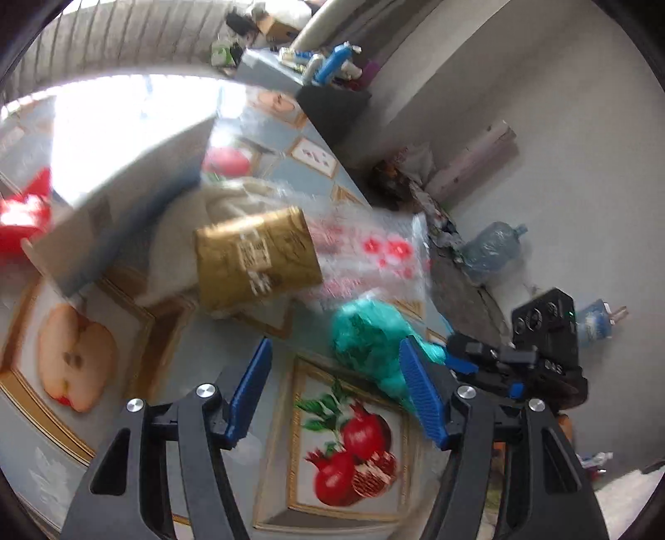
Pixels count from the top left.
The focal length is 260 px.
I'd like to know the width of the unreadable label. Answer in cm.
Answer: approximately 1.8 centimetres
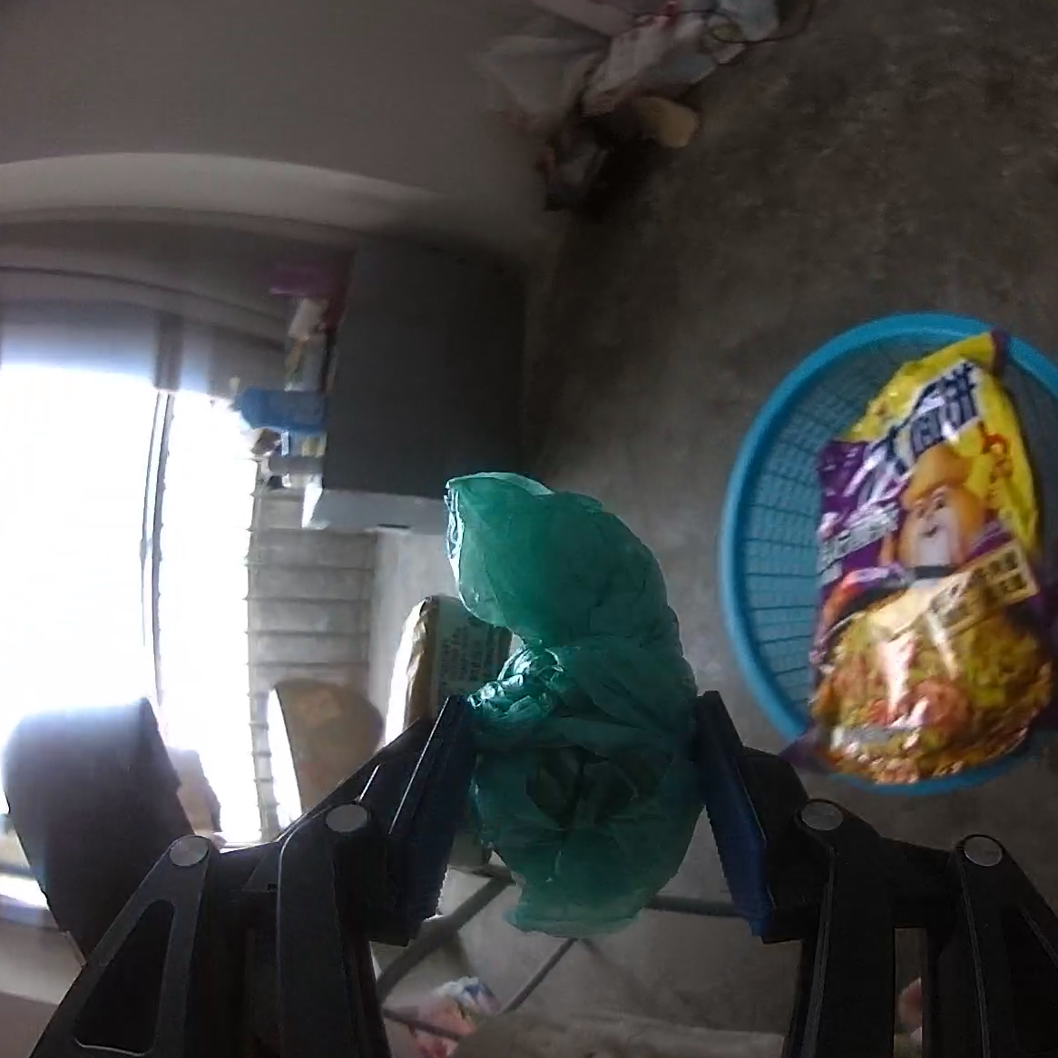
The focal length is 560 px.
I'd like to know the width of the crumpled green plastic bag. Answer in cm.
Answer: approximately 4.9 centimetres
